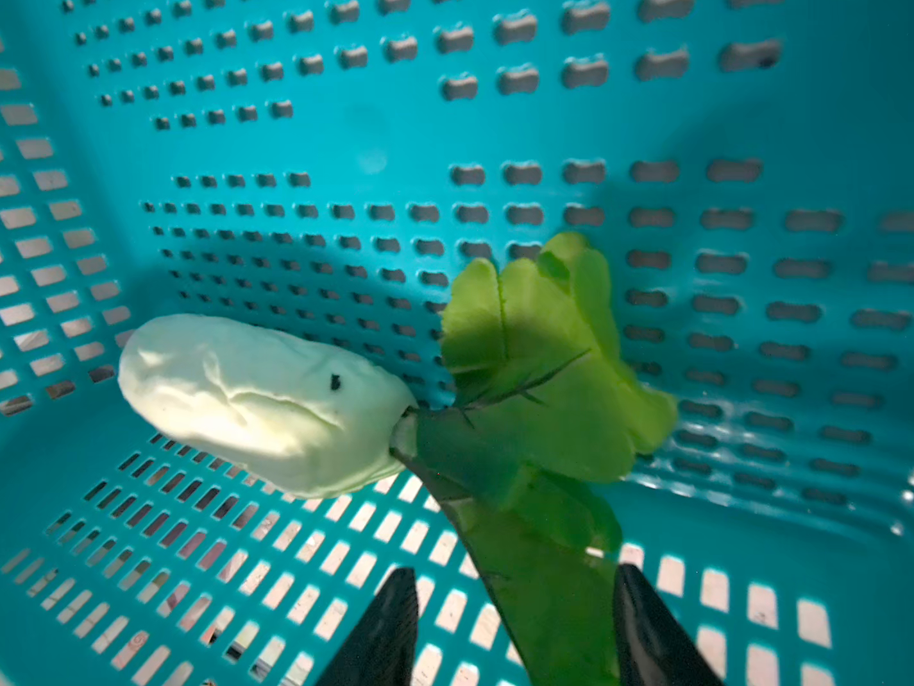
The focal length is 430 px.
Question: How far does the hand need to go straight ahead to be even with the teal basket at 247,129?
Answer: About 90 mm.

Question: Find the left/right offset of the teal basket at 247,129 relative to the tips of the gripper.
Answer: 80 mm to the left.

Question: Please report the up or down distance, in the wrist camera image, between the gripper's pointing line and the teal basket at 247,129.
Answer: 82 mm up.

